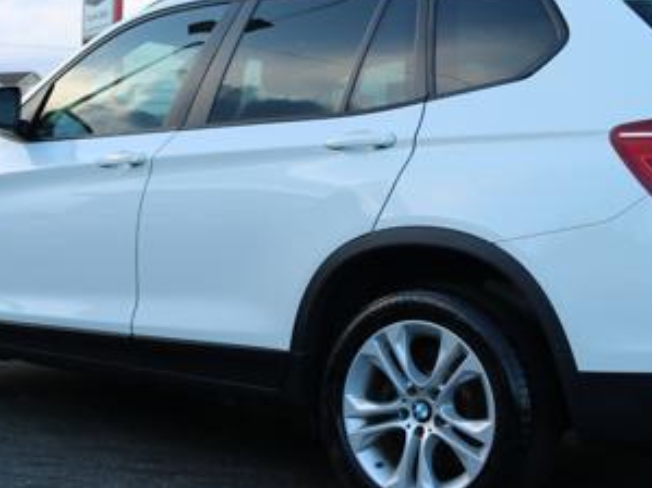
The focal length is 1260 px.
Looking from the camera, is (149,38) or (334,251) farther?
(149,38)

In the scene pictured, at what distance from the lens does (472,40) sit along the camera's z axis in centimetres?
388

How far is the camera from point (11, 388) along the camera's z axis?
6.12 meters

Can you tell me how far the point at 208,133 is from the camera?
4395 millimetres

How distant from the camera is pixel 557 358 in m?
3.49

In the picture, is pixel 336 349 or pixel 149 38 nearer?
pixel 336 349

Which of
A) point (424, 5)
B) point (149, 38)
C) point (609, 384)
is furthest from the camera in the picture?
point (149, 38)

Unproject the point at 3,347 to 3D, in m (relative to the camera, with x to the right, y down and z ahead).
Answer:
(-1.30, 0.42, 5.12)

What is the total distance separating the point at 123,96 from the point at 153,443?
1.36 meters

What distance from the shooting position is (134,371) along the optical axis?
4.58 meters

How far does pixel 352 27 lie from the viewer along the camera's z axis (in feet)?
13.8

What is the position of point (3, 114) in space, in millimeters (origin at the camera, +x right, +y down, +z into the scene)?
(-1308, -527, 5132)

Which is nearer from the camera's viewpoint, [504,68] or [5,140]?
[504,68]

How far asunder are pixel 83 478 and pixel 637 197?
222 cm

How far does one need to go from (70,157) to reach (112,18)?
3140 centimetres

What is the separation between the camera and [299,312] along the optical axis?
401 centimetres

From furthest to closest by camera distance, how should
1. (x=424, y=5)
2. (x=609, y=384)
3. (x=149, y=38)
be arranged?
(x=149, y=38) → (x=424, y=5) → (x=609, y=384)

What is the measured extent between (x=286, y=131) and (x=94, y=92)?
1184 millimetres

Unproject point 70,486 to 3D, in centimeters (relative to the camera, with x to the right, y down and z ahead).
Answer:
(-87, 83, 434)

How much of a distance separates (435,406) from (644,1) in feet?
4.48

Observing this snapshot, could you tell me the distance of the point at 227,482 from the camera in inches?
174

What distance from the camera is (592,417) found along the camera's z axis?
3.45 m

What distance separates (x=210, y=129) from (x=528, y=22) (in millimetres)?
1225
